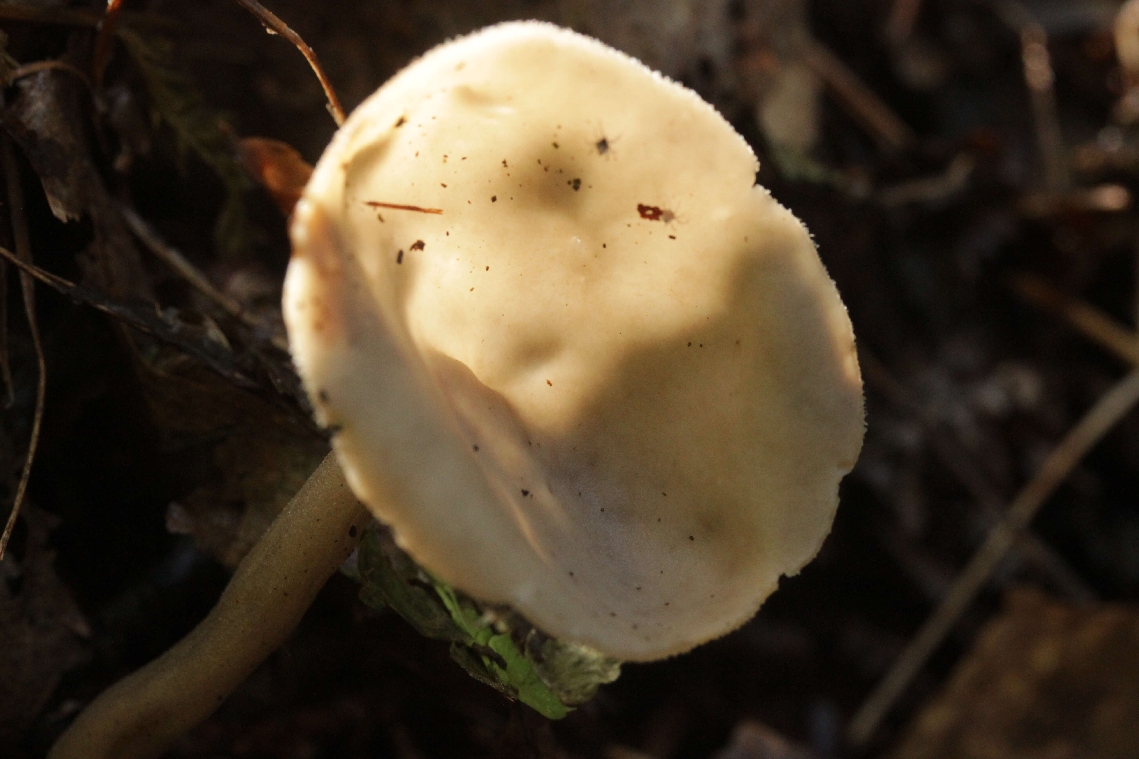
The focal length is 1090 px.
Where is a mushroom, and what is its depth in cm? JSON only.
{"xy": [571, 340], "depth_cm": 5.3}
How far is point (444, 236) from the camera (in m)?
0.051
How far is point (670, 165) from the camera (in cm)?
5.0
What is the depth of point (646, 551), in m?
0.052
